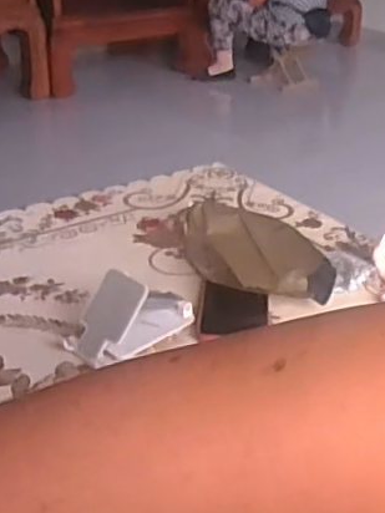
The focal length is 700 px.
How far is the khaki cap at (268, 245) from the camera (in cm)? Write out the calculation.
Endpoints: (183, 234), (336, 270)
Actual size ≈ 19.7 cm
Size in pixels = √((336 - 183)² + (270 - 234)²) = 157 px
Distance from the camera = focal length · actual size / size in pixels = 700 · 19.7 / 157 = 87.8 cm
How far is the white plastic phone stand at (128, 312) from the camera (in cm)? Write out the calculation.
Endpoints: (144, 284), (92, 367)
Actual size ≈ 10.4 cm
Size in pixels = √((144 - 92)² + (367 - 284)²) = 98 px
Distance from the camera = focal length · actual size / size in pixels = 700 · 10.4 / 98 = 74.3 cm
